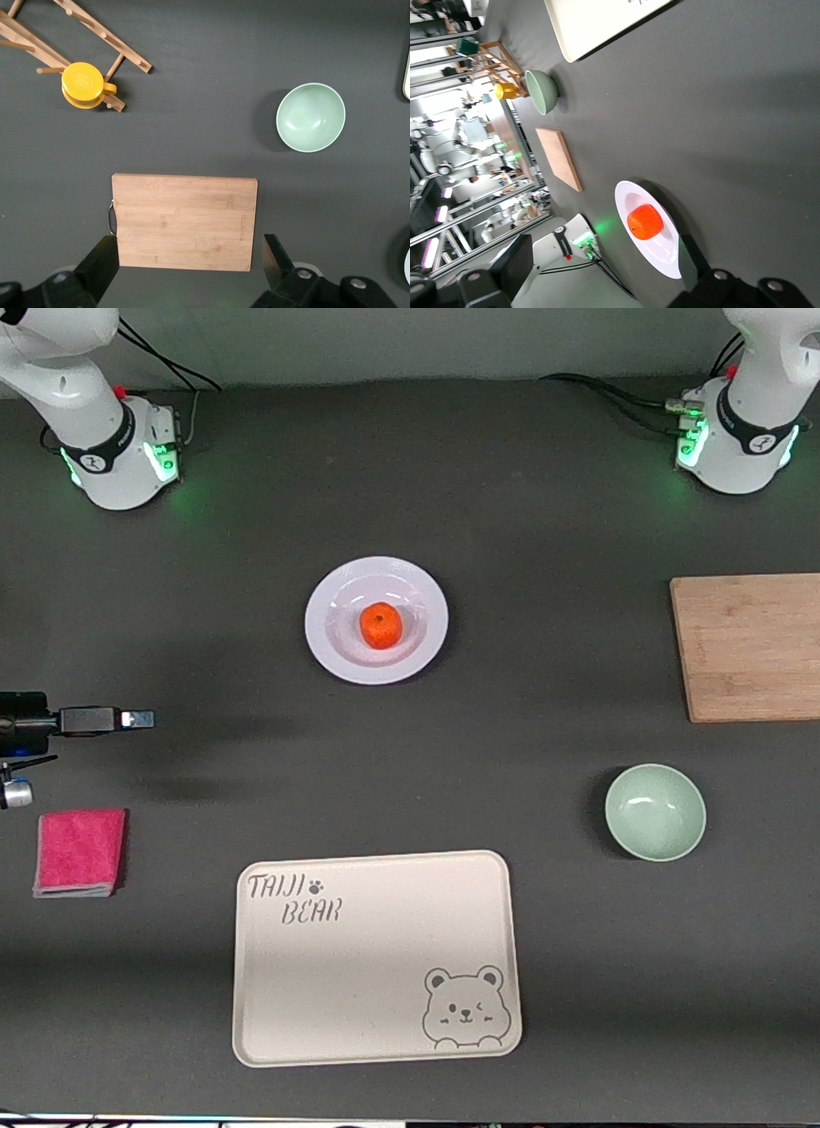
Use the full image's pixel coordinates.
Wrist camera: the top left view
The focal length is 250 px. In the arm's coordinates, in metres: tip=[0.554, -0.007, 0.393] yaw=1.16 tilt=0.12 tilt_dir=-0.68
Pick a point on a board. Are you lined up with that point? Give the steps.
Board: pixel (184, 221)
Spot straight below the gripper: (208, 147)
Gap right in the image ≈ -0.058 m
Gap up in the image ≈ -0.173 m
Image right, in the arm's axes = (cos(yaw), sin(yaw)) = (cos(1.16), sin(1.16)) = (0.399, 0.917)
Image up, in the arm's axes = (-sin(yaw), cos(yaw)) = (-0.917, 0.399)
Move = gap right × image right + gap up × image up = -0.058 × (0.399, 0.917) + (-0.173) × (-0.917, 0.399) = (0.135, -0.122) m
New position = tip + move = (0.554, -0.007) + (0.135, -0.122) = (0.689, -0.129) m
Length of the move = √(0.135² + (-0.122)²) = 0.182 m
Lined up (within 0.02 m)? 0.182 ≥ 0.02, so no
